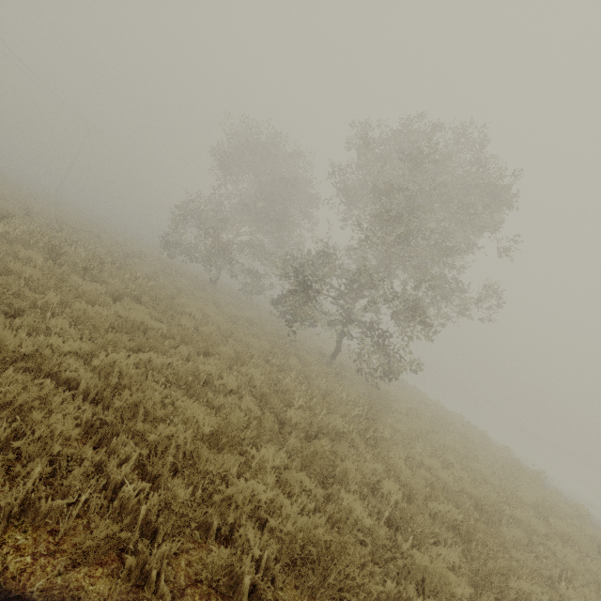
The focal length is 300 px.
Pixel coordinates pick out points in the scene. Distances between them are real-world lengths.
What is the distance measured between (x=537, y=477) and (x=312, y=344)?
44.1ft

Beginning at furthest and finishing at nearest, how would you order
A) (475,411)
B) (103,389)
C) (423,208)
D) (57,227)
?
1. (475,411)
2. (57,227)
3. (423,208)
4. (103,389)

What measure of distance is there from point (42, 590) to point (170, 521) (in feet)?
3.12

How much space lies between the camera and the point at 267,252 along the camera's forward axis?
901 inches

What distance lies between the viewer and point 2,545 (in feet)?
7.93

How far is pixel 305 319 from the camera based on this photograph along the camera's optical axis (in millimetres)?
14211

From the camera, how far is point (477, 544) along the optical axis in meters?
5.31

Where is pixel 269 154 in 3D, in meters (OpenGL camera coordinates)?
(-2.49, 11.56, -23.80)

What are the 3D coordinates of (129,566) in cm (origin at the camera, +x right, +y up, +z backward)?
(-146, -227, -257)

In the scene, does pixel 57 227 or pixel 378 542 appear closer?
pixel 378 542

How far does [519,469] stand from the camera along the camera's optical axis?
13.0m

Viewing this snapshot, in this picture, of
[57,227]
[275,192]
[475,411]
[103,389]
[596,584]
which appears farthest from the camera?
[475,411]

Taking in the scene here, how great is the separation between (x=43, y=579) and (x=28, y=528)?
1.63 ft

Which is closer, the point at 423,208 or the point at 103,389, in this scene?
the point at 103,389

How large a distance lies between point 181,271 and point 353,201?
45.5ft

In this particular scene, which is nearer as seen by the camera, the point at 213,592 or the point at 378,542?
the point at 213,592

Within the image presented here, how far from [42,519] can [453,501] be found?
7044mm

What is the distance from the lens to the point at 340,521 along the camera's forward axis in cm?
447

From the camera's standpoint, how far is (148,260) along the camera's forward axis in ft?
65.4

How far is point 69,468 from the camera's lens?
3000 mm

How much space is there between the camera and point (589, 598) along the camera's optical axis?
544 cm

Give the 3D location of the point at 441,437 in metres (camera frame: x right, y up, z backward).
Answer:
(6.23, -6.02, -13.25)
